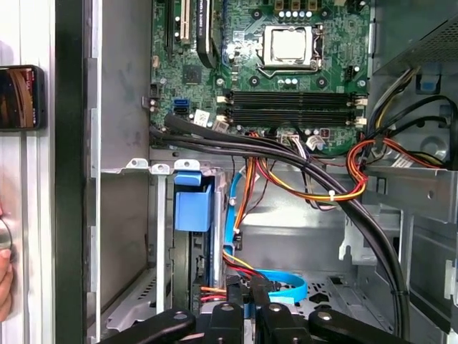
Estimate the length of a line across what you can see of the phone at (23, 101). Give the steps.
Real size ≈ 7.8 cm
Opposite edges: (23, 65), (23, 130)
Size in pixels = 130 − 65 = 65 px
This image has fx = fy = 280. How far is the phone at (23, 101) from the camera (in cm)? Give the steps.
Depth = focal length × real size ÷ size in pixels = 280 × 7.8 ÷ 65 = 33.6 cm
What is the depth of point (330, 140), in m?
0.316
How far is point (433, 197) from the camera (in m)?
0.194
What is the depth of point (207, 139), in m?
0.258
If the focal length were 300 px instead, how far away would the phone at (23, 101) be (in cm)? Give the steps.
Depth = focal length × real size ÷ size in pixels = 300 × 7.8 ÷ 65 = 36.0 cm
